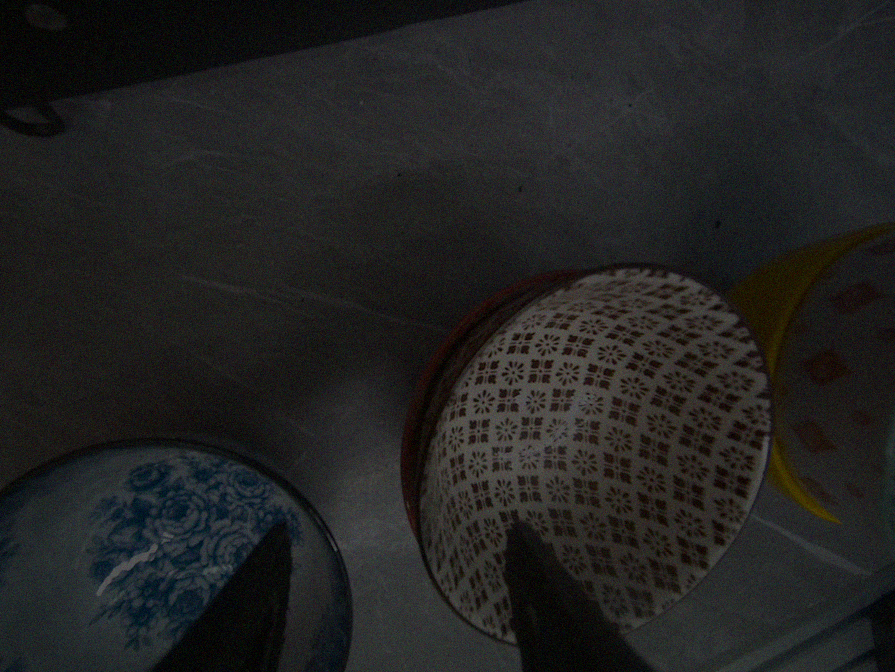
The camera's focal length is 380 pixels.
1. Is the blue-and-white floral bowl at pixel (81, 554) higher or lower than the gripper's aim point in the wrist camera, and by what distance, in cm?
4.6 centimetres down
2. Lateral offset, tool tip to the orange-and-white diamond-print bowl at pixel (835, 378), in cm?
13.8 centimetres right
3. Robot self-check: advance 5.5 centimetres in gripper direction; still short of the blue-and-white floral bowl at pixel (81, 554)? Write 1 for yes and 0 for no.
0
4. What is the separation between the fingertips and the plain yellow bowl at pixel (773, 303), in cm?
roughly 16.3 centimetres
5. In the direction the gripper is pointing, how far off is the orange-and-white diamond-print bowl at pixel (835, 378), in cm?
roughly 3.6 centimetres
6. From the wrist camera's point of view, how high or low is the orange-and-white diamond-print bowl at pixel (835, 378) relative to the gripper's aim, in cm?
2.1 centimetres up
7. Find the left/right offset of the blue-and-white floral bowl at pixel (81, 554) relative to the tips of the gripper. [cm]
11.9 centimetres left
